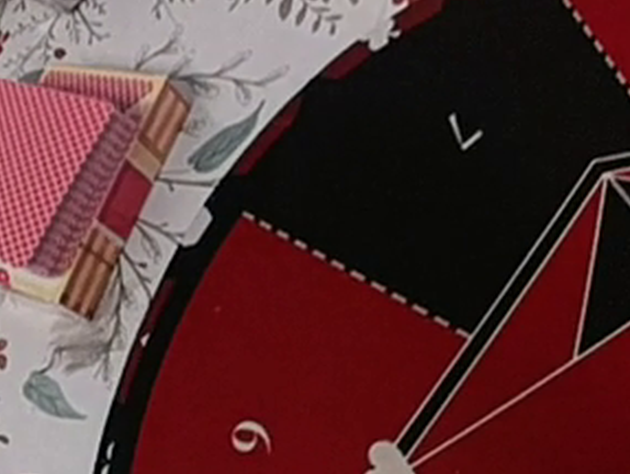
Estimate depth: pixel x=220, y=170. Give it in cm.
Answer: Seen from the camera, pixel x=220, y=170 lies at a depth of 26.5 centimetres.
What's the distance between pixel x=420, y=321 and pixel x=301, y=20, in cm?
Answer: The distance separating pixel x=420, y=321 and pixel x=301, y=20 is roughly 13.3 centimetres.
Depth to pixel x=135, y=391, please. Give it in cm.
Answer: Pixel x=135, y=391 is at a depth of 23.7 centimetres.
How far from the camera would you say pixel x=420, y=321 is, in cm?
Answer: Measured from the camera, pixel x=420, y=321 is 21.7 centimetres away.
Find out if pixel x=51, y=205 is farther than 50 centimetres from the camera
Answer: no
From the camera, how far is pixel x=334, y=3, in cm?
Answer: The camera sees pixel x=334, y=3 at a depth of 28.3 centimetres.
